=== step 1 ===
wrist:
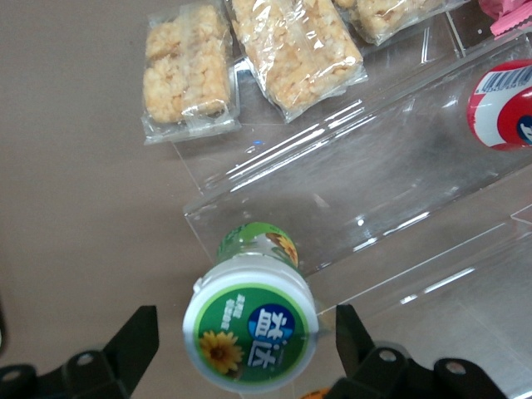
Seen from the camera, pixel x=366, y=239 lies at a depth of 294 mm.
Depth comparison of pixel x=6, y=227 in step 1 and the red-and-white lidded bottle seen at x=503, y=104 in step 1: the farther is pixel x=6, y=227 in step 1.
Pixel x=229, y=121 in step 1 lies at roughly 225 mm from the camera.
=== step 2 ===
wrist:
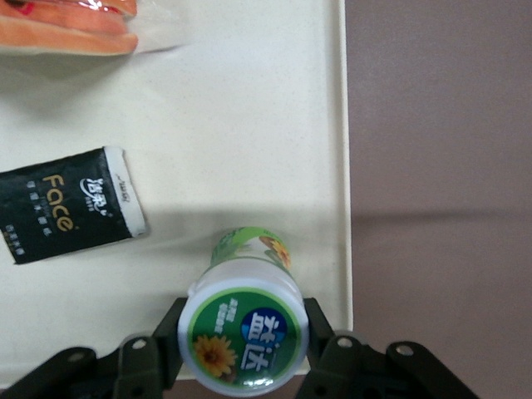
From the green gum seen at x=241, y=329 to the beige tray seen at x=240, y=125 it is 121 mm.
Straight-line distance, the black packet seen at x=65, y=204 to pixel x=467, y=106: 245 mm.
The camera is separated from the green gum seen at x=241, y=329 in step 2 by 127 mm.
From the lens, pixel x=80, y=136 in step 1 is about 282 mm away.
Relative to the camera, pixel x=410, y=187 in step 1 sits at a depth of 284 mm.
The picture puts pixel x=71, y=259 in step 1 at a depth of 301 mm.
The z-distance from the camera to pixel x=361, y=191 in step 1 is 287 mm.
